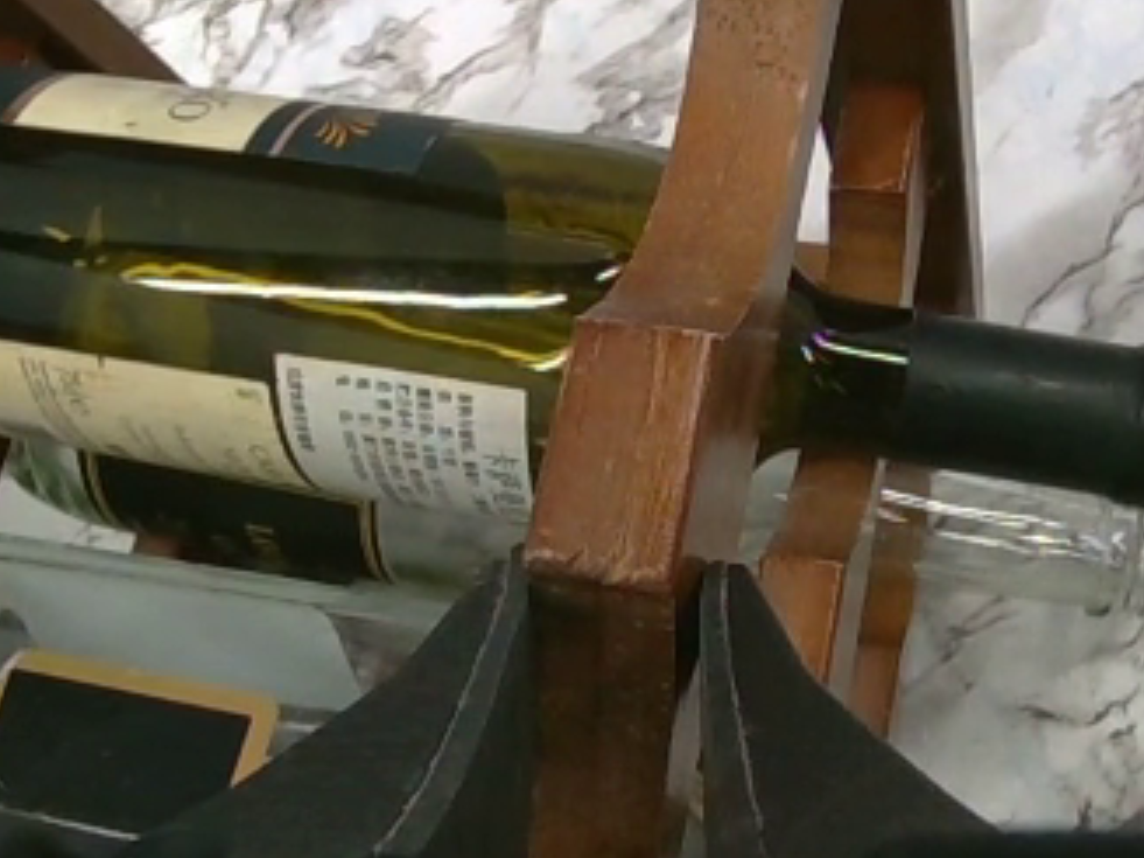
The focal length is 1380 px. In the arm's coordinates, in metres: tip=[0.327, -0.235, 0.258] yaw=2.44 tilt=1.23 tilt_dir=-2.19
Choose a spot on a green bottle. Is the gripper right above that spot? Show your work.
Green bottle: pixel (292, 295)
Going straight down, the gripper lands at: (624, 593)
Gap right in the image ≈ -0.073 m
Gap up in the image ≈ 0.066 m
Image right, in the arm's axes = (cos(yaw), sin(yaw)) = (cos(2.44), sin(2.44)) = (-0.764, 0.645)
Image up, in the arm's axes = (-sin(yaw), cos(yaw)) = (-0.645, -0.764)
Move = gap right × image right + gap up × image up = -0.073 × (-0.764, 0.645) + 0.066 × (-0.645, -0.764) = (0.013, -0.098) m
New position = tip + move = (0.327, -0.235) + (0.013, -0.098) = (0.340, -0.333) m
Length of the move = √(0.013² + (-0.098)²) = 0.099 m
Lined up (within 0.02 m)? 0.099 ≥ 0.02, so no
